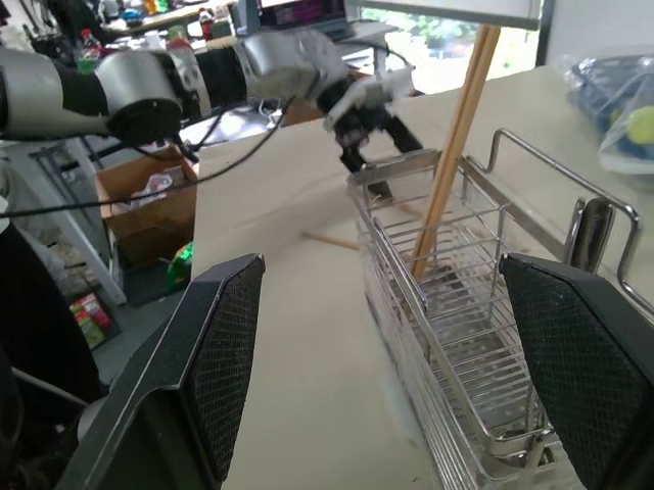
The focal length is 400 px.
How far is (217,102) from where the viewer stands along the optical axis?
0.397 metres

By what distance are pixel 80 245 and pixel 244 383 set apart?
1.381 metres

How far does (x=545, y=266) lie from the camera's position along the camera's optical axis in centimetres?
8.3

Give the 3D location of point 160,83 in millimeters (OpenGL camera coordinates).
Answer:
(-144, 145, -356)

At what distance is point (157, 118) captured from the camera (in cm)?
36.3

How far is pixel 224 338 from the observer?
0.071m

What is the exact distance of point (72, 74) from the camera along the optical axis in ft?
1.092

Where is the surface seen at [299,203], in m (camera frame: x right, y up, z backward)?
(-0.030, 0.056, -0.539)

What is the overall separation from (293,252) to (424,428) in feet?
0.825

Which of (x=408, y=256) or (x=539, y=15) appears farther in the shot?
(x=539, y=15)

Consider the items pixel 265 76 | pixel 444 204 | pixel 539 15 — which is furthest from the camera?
pixel 539 15

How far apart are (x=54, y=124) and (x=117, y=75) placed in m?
0.066

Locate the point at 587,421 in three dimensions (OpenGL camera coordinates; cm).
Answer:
(4.5, -3.0, -6.8)

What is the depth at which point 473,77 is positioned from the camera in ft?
0.892

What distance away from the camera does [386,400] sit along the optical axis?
0.304 metres

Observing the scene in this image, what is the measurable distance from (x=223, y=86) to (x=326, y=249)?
20.0cm

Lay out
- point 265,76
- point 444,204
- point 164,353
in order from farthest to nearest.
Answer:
point 265,76, point 444,204, point 164,353

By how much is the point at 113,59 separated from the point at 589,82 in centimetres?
57.7

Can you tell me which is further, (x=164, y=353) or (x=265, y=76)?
(x=265, y=76)

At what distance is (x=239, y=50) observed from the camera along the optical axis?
39.6 centimetres

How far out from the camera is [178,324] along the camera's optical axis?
0.066 metres

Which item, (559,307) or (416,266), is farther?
(416,266)

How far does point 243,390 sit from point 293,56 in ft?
1.283
